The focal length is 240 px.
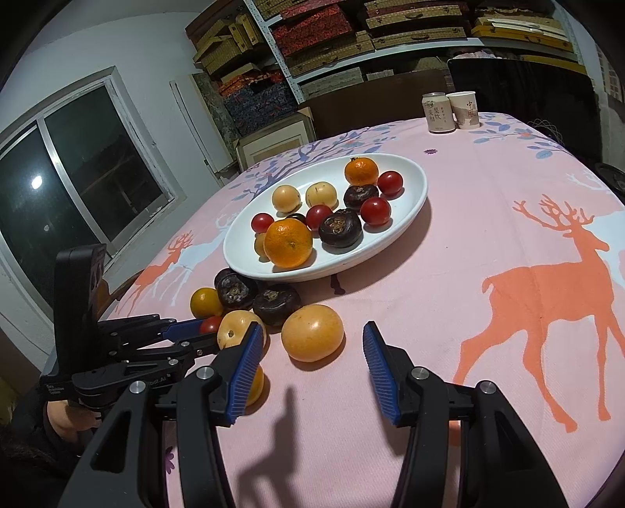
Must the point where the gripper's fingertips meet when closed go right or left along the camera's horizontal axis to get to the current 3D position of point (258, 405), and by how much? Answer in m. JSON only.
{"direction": "left", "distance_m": 0.041}

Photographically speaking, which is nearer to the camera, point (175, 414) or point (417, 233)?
point (175, 414)

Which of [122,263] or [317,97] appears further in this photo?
[317,97]

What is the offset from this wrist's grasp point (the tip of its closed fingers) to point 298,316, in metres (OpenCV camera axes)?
(-0.012, -0.002, 0.032)

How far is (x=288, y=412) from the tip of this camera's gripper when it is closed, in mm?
63

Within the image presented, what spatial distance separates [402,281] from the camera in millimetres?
184

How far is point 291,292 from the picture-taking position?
0.657 ft

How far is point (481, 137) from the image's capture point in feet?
1.09

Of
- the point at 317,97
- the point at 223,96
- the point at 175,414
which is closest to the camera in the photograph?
the point at 175,414

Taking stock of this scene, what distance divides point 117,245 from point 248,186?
42.17 inches

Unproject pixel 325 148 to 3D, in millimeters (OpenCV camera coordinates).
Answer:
(29, -320, 598)

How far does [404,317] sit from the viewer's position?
0.522ft

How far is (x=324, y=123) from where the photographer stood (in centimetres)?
127.5

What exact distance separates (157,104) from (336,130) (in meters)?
1.20

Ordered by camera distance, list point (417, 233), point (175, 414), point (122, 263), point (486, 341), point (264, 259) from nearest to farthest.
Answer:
point (175, 414) → point (486, 341) → point (417, 233) → point (264, 259) → point (122, 263)

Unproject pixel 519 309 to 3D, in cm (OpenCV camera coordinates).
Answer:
(14.0, 3.0, 11.8)

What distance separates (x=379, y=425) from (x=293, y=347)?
75 millimetres

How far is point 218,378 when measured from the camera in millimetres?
74

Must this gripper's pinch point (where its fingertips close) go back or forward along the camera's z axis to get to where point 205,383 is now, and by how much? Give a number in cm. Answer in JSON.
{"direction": "back", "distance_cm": 6.0}

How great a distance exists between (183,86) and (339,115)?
1.14 metres

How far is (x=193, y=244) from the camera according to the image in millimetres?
425

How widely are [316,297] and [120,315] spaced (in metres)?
0.39

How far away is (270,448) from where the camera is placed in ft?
0.39

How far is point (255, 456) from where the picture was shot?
0.384 feet

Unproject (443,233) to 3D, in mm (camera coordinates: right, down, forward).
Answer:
(123, -31, 203)

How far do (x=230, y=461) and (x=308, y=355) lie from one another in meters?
0.10

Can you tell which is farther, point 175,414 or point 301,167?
point 301,167
